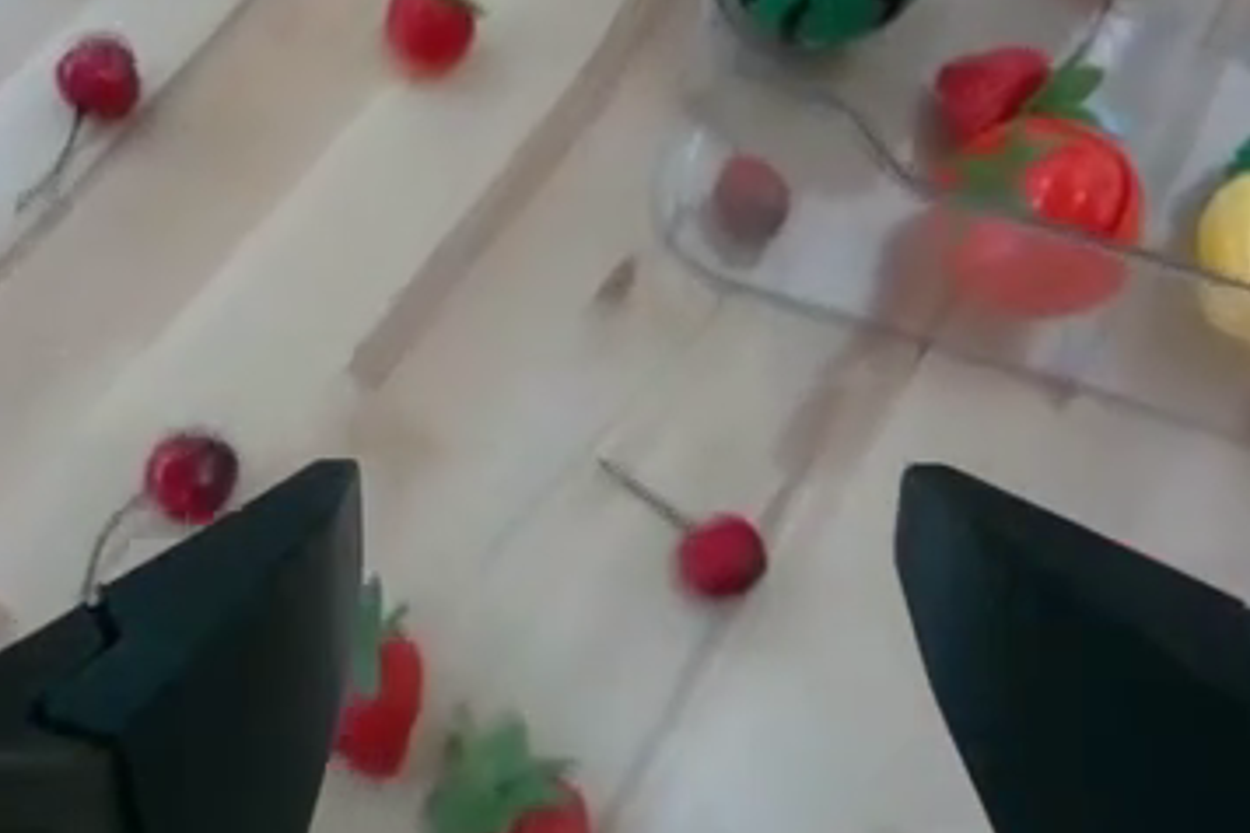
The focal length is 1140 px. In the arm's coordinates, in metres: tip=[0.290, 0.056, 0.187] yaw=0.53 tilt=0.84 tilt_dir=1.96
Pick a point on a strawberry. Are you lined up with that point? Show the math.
Strawberry: pixel (509, 813)
Where the gripper would land if lowered vertically: (462, 737)
Gap right in the image: about 0.010 m
Gap up in the image: about -0.017 m
Image right, in the arm's axes = (cos(yaw), sin(yaw)) = (cos(0.53), sin(0.53)) = (0.863, 0.506)
Image up, in the arm's axes = (-sin(yaw), cos(yaw)) = (-0.506, 0.863)
Move = gap right * image right + gap up * image up = 0.010 * (0.863, 0.506) + (-0.017) * (-0.506, 0.863) = (0.017, -0.010) m
New position = tip + move = (0.290, 0.056) + (0.017, -0.010) = (0.307, 0.046) m
Length of the move = sqrt(0.017^2 + (-0.010)^2) = 0.01972 m
Lined up (within 0.02 m)? 0.01972 < 0.02, so yes
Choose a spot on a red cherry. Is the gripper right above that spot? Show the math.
Red cherry: pixel (190, 474)
Where the gripper would land if lowered vertically: (462, 737)
Gap right in the image: about -0.068 m
Gap up in the image: about 0.057 m
Image right, in the arm's axes = (cos(yaw), sin(yaw)) = (cos(0.53), sin(0.53)) = (0.863, 0.506)
Image up, in the arm's axes = (-sin(yaw), cos(yaw)) = (-0.506, 0.863)
Move = gap right * image right + gap up * image up = -0.068 * (0.863, 0.506) + 0.057 * (-0.506, 0.863) = (-0.088, 0.015) m
New position = tip + move = (0.290, 0.056) + (-0.088, 0.015) = (0.202, 0.071) m
Length of the move = sqrt((-0.088)^2 + 0.015^2) = 0.089 m
Lined up (within 0.02 m)? 0.089 >= 0.02, so no
